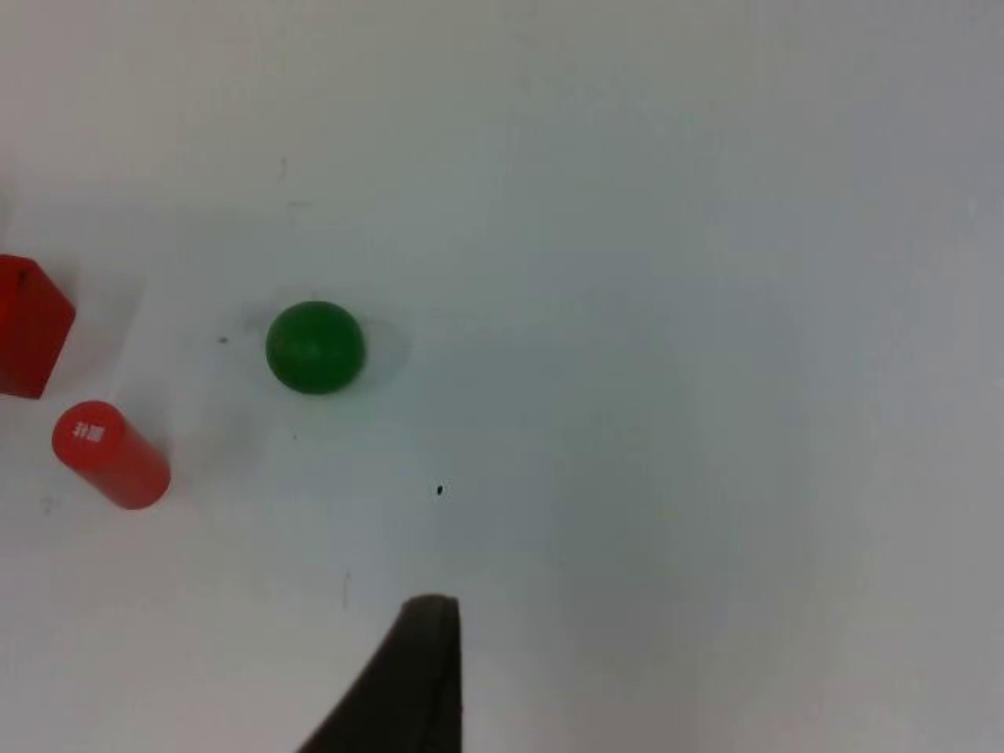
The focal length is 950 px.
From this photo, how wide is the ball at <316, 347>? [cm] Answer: 4.5 cm
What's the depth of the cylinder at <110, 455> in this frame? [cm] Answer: 38.4 cm
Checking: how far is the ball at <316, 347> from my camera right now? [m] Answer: 0.431 m
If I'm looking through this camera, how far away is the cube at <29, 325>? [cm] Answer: 43.9 cm
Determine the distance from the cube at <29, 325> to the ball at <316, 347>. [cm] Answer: 13.2 cm
